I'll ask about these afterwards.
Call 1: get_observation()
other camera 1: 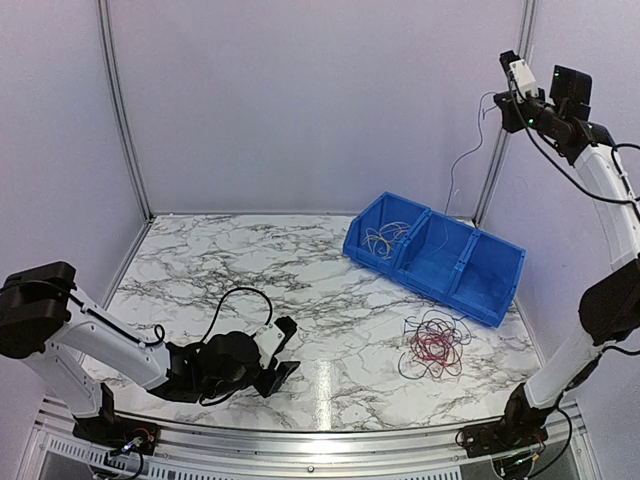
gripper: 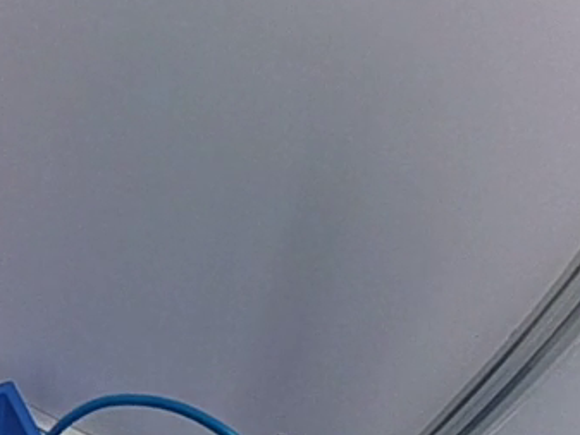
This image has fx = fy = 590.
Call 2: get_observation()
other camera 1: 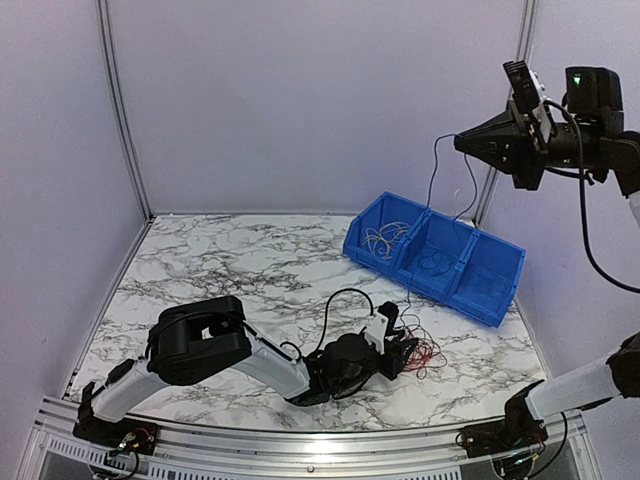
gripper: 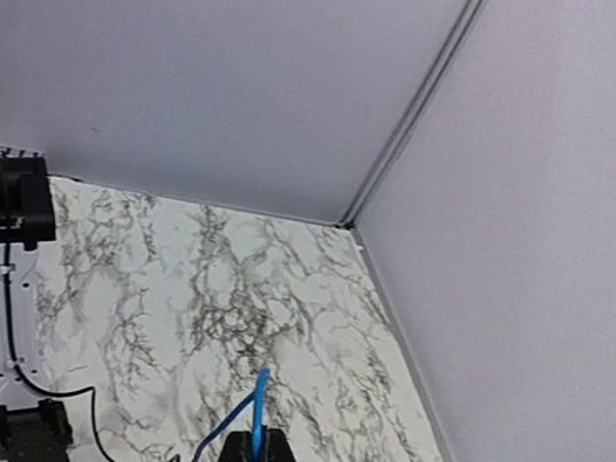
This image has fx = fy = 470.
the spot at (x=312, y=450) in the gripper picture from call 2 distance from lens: 65 centimetres
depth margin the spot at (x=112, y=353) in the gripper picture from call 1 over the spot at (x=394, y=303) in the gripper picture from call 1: 8 centimetres
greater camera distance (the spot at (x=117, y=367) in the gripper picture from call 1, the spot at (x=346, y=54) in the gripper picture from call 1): the spot at (x=117, y=367) in the gripper picture from call 1
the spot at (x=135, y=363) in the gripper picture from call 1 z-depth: 54 centimetres
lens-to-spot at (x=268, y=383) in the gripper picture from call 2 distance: 71 centimetres
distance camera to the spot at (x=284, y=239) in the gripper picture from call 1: 44 centimetres
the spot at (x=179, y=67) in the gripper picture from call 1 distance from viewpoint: 39 centimetres
